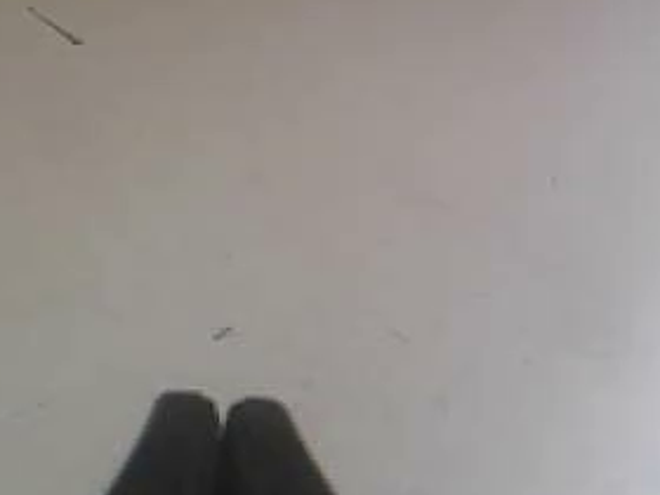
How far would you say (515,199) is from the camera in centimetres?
40.9

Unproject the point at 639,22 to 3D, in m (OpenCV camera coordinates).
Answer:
(0.137, -0.100, 0.526)

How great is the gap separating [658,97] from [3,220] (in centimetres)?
26.8

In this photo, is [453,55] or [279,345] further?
[453,55]

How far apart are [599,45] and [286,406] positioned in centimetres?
25.8

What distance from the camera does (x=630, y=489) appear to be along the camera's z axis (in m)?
0.319

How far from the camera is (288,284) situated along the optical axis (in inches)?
14.01

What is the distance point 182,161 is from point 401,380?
0.372ft

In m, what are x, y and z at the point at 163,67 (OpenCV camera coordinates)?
(-0.063, -0.069, 0.437)

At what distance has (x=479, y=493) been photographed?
1.013 ft

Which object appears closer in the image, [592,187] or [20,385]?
[20,385]

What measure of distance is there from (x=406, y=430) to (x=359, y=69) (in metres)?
0.183

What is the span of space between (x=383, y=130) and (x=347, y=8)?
0.301 ft

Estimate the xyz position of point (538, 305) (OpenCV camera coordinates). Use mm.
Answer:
(64, 17, 369)

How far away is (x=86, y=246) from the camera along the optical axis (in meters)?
0.352

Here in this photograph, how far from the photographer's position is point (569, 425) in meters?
0.333

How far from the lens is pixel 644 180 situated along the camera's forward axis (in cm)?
43.1

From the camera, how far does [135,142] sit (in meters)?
0.396

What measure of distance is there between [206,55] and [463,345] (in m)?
0.167

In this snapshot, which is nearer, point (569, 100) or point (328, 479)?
point (328, 479)

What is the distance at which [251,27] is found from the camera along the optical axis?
1.547 feet
